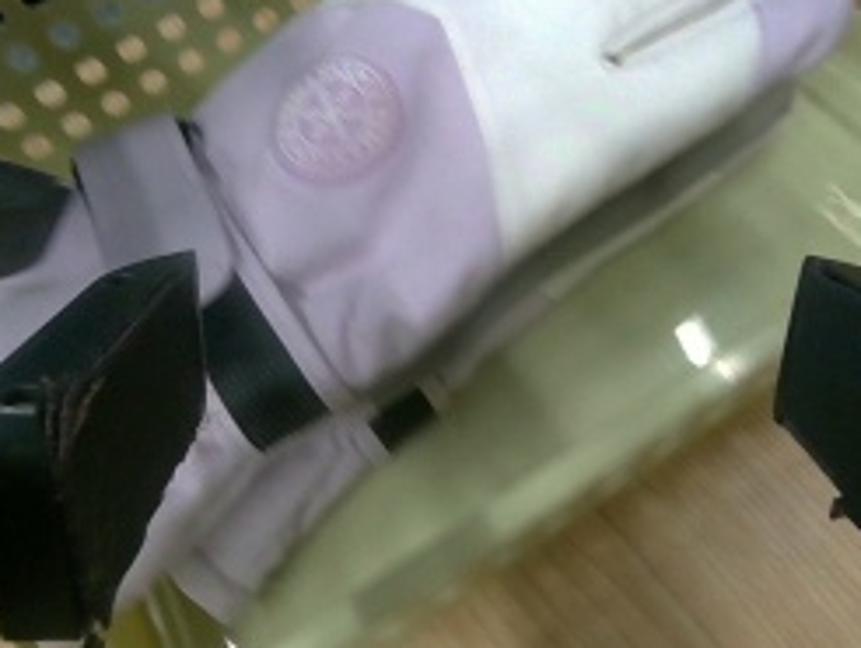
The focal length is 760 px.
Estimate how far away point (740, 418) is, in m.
0.194
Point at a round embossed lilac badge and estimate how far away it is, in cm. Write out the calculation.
Position in the image: (337, 131)
Endpoints: (278, 119), (400, 119)
Span in the image = 400 - 278 = 122 px
Actual span ≈ 2.8 cm
Depth = focal length * actual span / span in the image = 760 * 2.8 / 122 = 17.4 cm
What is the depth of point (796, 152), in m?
0.227
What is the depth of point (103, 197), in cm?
17.8
